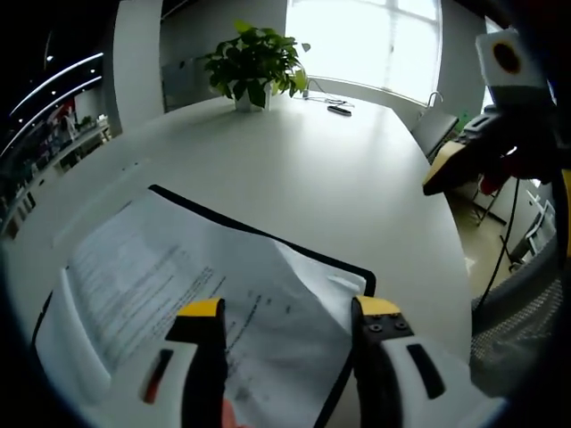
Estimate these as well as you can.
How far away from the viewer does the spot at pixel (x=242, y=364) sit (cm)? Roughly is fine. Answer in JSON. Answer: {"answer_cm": 9}
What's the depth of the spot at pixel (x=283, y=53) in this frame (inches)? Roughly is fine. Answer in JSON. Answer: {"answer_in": 19}
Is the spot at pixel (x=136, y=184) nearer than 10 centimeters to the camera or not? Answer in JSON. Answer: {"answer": false}
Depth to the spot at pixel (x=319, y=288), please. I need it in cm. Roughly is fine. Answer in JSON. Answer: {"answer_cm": 13}
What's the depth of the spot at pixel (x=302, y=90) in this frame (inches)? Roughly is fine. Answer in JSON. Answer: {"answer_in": 25}
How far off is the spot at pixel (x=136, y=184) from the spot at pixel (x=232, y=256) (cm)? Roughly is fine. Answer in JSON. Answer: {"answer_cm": 25}
